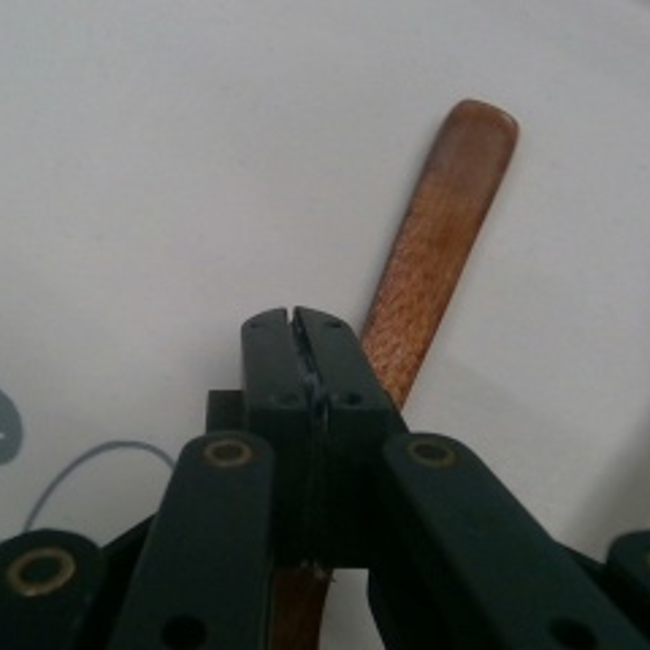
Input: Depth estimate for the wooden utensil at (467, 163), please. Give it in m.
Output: about 0.128 meters
